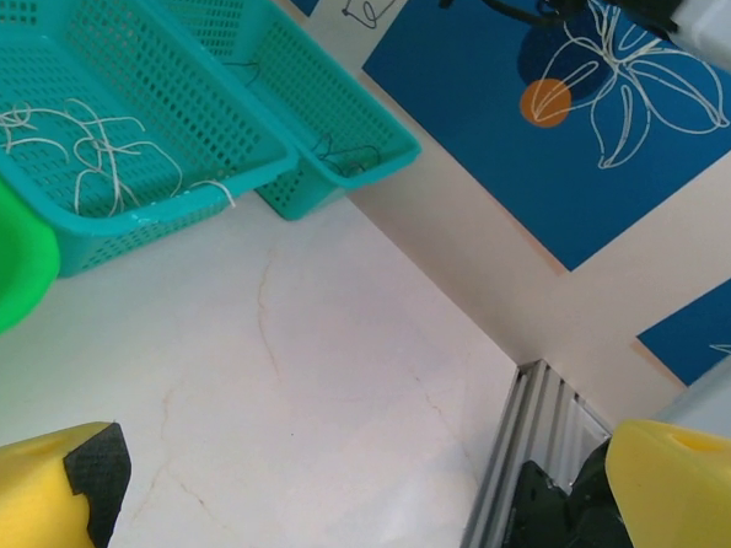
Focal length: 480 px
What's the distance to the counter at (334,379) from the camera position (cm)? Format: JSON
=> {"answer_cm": 46.3}
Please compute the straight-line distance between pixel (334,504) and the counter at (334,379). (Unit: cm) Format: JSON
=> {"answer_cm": 11.5}
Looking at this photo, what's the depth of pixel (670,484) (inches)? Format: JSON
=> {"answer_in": 3.0}
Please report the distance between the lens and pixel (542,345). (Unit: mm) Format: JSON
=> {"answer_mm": 726}
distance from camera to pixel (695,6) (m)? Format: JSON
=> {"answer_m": 0.304}
